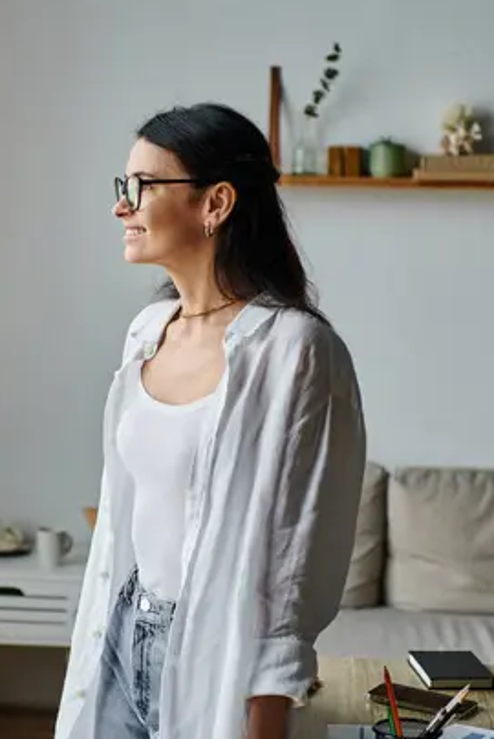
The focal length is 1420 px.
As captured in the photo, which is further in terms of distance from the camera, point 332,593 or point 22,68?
point 22,68

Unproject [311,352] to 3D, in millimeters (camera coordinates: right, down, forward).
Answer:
(75, -20, 1640)

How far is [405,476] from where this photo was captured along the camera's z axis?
386 centimetres

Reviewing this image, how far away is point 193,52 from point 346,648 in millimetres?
1734

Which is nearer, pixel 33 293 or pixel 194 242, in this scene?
pixel 194 242

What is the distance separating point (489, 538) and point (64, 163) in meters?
1.57

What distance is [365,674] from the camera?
2.18 metres

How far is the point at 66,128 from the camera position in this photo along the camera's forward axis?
13.2 feet

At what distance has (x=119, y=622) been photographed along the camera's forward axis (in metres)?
1.76

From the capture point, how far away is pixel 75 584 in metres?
3.70

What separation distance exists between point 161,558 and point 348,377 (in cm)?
31

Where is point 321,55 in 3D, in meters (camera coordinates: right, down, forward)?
(0.21, -0.88, 3.99)

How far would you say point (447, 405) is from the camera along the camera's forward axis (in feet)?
13.3

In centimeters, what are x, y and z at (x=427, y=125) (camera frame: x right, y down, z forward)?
(50, -68, 399)

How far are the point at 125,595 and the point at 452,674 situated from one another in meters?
0.63

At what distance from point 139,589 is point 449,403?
2.44 m

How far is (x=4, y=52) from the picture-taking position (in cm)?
403

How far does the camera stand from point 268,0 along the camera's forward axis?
13.1ft

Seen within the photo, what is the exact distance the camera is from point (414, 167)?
397 cm

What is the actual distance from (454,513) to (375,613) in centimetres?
35

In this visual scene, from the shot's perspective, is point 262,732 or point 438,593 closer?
point 262,732
